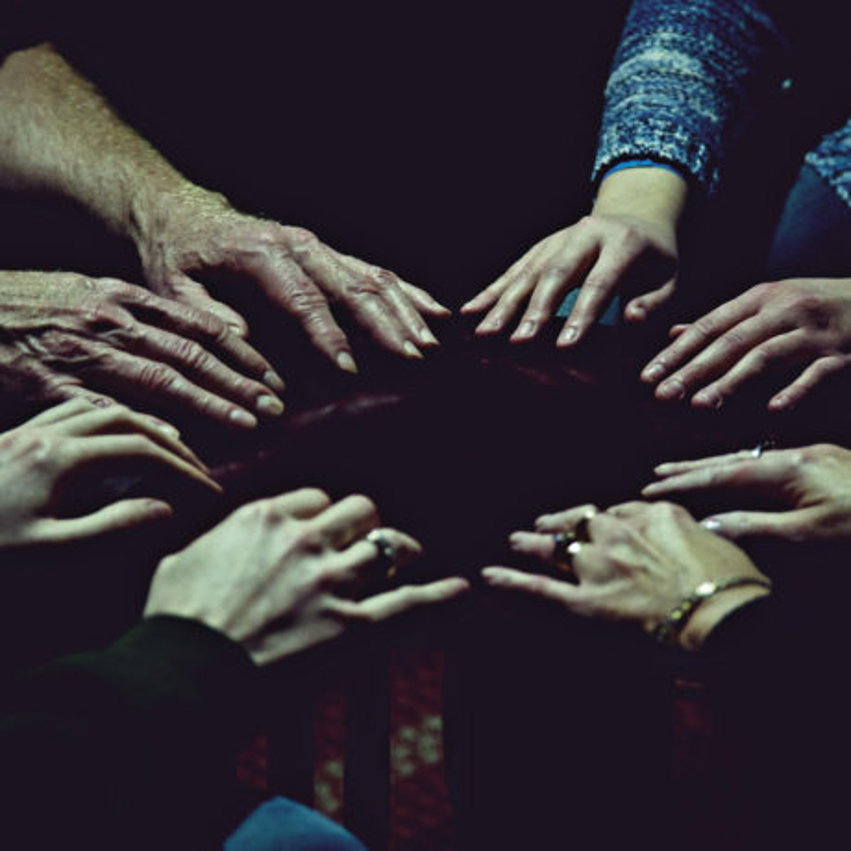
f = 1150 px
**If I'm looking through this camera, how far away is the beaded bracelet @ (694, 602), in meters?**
It's roughly 0.522 m from the lens.

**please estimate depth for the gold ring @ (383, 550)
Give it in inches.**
Roughly 21.4 in from the viewpoint.

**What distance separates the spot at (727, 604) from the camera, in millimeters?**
514 mm or so.

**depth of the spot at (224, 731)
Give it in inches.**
19.2 in.

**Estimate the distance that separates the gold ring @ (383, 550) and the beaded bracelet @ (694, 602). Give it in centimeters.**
Straight line: 14.5 cm.

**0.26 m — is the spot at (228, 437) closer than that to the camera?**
No

